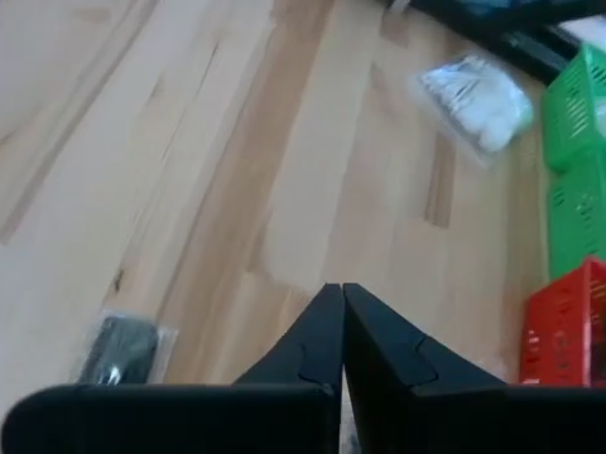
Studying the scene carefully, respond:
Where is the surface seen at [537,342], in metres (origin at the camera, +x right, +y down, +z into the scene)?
(0.155, 0.077, 0.266)

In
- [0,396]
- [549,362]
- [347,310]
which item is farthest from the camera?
[549,362]

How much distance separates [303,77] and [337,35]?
60 mm

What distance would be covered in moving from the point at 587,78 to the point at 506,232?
15.4 cm

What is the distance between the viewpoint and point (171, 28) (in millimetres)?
271

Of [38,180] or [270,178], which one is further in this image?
[270,178]

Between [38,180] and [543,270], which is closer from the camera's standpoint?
[38,180]

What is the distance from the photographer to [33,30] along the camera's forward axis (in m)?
0.23

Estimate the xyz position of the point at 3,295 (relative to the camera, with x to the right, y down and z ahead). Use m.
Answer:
(-0.135, 0.031, 0.184)

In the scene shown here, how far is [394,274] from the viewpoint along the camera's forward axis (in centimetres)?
26.4

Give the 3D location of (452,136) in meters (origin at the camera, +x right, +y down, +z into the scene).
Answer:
(0.122, -0.074, 0.332)

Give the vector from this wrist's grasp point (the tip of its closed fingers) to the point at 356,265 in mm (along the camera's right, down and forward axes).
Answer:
(22, 4, 147)

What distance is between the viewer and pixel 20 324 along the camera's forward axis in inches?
7.19

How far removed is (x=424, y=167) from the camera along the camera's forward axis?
1.014 feet

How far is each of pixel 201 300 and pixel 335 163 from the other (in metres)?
0.13

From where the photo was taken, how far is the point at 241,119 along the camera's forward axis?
0.869 ft

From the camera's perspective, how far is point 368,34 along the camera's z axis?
0.34 metres

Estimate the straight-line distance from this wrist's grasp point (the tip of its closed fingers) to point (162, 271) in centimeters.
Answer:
13.4

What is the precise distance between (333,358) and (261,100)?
0.784 ft

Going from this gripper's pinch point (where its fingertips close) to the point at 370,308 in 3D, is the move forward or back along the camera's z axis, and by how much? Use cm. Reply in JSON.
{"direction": "back", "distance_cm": 2.1}

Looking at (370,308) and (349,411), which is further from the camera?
(349,411)

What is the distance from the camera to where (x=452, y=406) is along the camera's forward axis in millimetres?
44

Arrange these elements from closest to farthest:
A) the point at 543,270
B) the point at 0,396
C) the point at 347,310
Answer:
the point at 347,310
the point at 0,396
the point at 543,270

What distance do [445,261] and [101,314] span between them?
215mm

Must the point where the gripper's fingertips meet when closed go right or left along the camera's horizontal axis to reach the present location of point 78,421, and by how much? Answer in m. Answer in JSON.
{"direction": "left", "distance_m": 0.031}

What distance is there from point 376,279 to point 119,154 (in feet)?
0.55

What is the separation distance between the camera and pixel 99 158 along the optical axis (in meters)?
0.22
